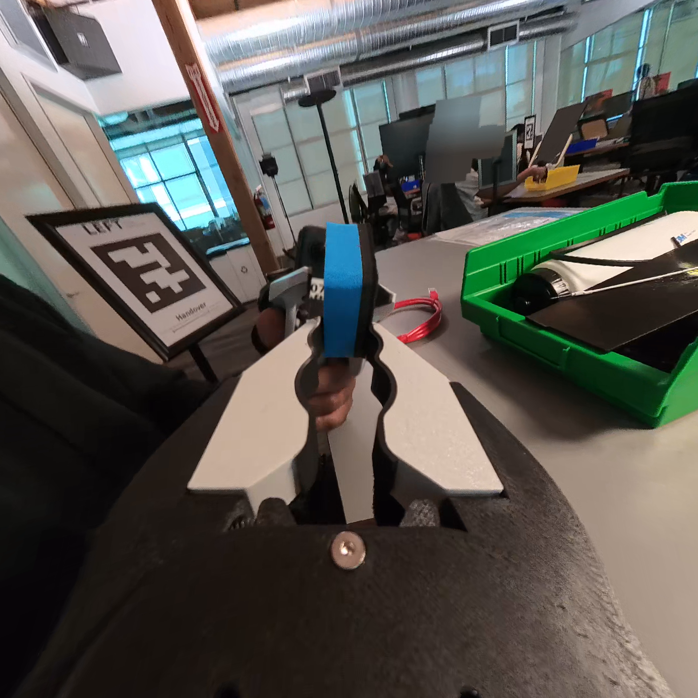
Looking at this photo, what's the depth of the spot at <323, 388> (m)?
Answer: 0.226
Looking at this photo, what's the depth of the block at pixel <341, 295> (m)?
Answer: 0.119
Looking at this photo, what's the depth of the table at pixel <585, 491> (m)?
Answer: 0.183
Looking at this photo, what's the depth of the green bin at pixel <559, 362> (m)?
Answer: 0.241
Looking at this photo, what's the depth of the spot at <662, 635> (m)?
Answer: 0.127
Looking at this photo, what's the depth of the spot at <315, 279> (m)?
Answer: 0.282
